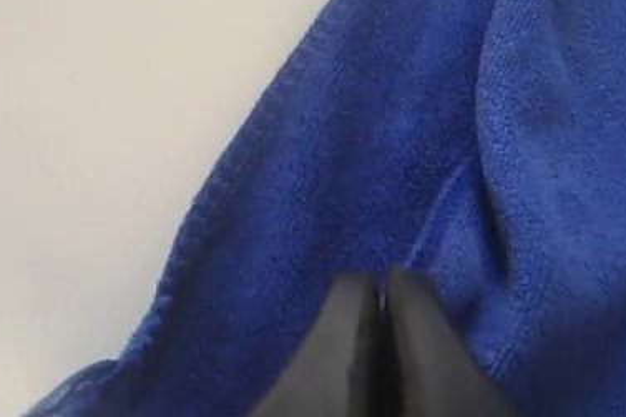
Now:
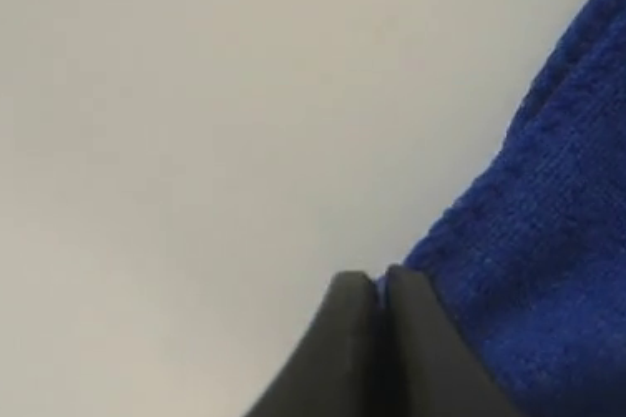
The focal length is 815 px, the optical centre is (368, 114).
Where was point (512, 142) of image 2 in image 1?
[166, 291]
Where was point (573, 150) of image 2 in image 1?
[217, 295]
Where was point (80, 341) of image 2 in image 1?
out of view
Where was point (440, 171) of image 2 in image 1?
[105, 321]
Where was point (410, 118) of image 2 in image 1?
[79, 274]
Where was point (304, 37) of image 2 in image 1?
out of view
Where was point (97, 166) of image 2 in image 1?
out of view
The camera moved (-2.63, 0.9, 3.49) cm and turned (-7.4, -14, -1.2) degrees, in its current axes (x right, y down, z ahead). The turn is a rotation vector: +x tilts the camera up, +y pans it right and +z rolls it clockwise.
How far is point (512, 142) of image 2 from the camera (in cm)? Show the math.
In image 1: (166, 291)
Lens distortion: small
Corrected for the turn = (166, 291) rotated by (7.4, 14, 1.2) degrees = (369, 177)
Shift in x = 369 − 512 = -143 px
Pixels from centre = 369 − 368 = 1 px
Depth = (focal length × move right − pixels from centre × move ahead) ÷ shift = (815 × (-2.63) − 1 × 3.49) ÷ (-143) = (-2143.45 − 3.49) ÷ (-143) = -2146.94 ÷ (-143) = 15.0 cm
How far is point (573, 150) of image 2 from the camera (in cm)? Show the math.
In image 1: (217, 295)
Lens distortion: small
Corrected for the turn = (217, 295) rotated by (7.4, 14, 1.2) degrees = (417, 184)
Shift in x = 417 − 573 = -156 px
Pixels from centre = 417 − 368 = 49 px
Depth = (focal length × move right − pixels from centre × move ahead) ÷ shift = (815 × (-2.63) − 49 × 3.49) ÷ (-156) = (-2143.45 − 171.01) ÷ (-156) = -2314.46 ÷ (-156) = 14.8 cm
